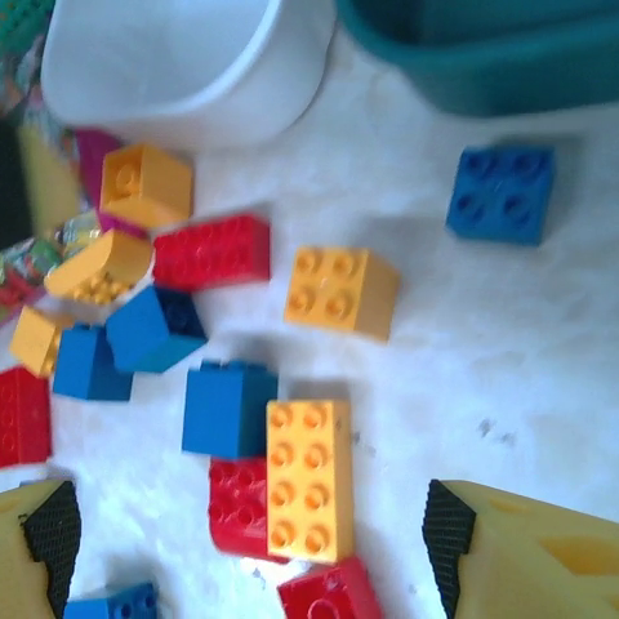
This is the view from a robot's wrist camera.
What does the yellow square brick near column 145, row 183 measure across? I need it in inches. Answer in JSON.
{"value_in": 1.9}
Of the two, the yellow square brick near column 145, row 183 and the blue brick near column 503, row 183, which is closest to the camera? Answer in JSON.
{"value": "blue brick"}
Between the yellow square brick near column 145, row 183 and the teal tub near column 477, row 57, what's the distance? I need it in inches. Answer in JSON.
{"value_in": 6.5}
